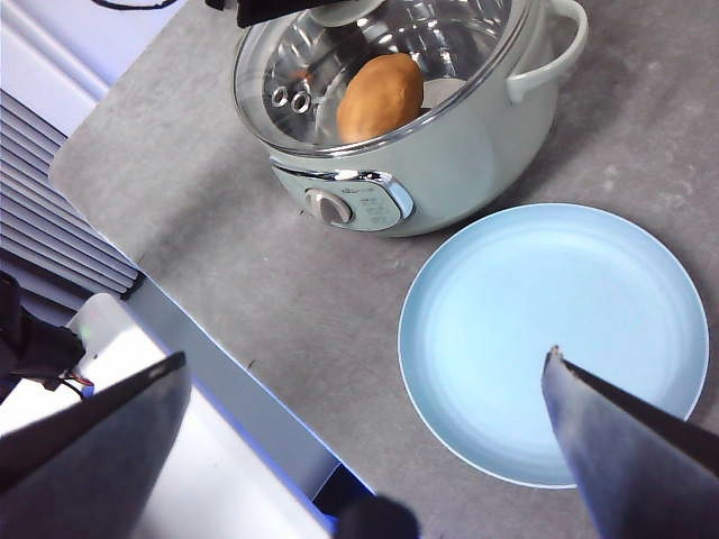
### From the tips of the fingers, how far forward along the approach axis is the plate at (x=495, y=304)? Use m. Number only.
0.24

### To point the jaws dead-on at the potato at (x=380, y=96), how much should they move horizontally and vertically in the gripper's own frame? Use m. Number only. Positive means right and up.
[0.01, 0.05]

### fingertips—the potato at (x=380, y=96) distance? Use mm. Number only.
305

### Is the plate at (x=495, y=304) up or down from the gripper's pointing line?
down

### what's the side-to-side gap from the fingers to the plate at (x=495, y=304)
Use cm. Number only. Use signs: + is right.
10

